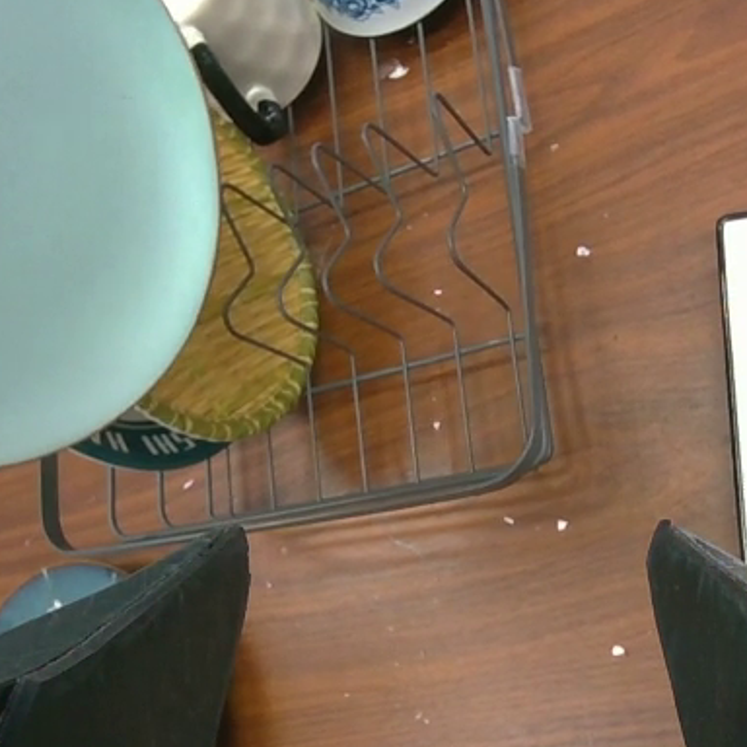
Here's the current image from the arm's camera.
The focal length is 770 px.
> Euclidean distance, fingertips → the plate seen at (x=16, y=197)?
[A] 29.9 inches
[B] 15.8 inches
[C] 56.7 inches
[D] 8.3 inches
D
